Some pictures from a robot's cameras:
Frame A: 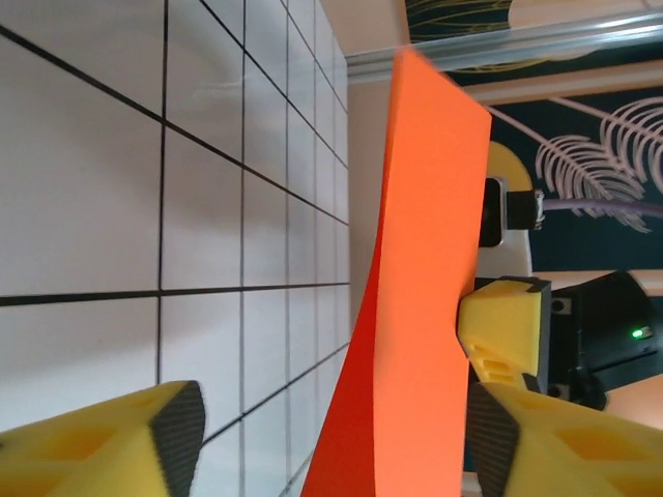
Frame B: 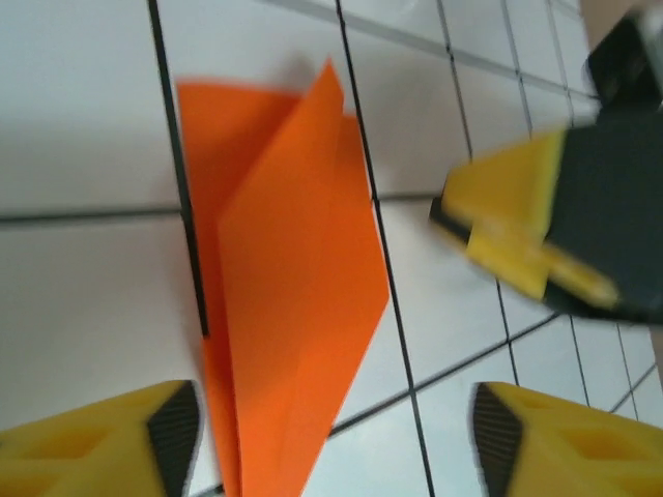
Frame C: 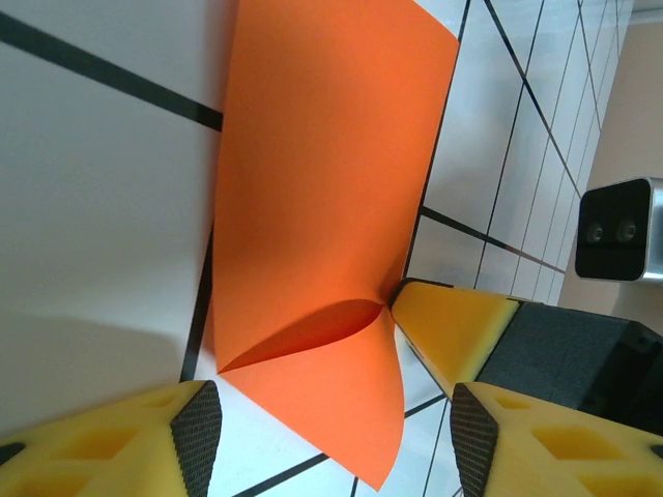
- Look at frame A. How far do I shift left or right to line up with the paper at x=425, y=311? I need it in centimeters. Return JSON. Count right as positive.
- {"right_cm": 3.4}
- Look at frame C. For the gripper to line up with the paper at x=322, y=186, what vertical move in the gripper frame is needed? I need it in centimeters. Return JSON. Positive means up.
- {"up_cm": 3.7}
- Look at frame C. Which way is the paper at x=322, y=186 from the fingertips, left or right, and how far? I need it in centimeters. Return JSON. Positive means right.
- {"right_cm": -0.4}
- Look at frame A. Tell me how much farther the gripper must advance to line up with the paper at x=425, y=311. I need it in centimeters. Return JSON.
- {"estimate_cm": 5.6}
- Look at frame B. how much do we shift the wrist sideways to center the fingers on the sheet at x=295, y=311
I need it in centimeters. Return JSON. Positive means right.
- {"right_cm": -1.5}
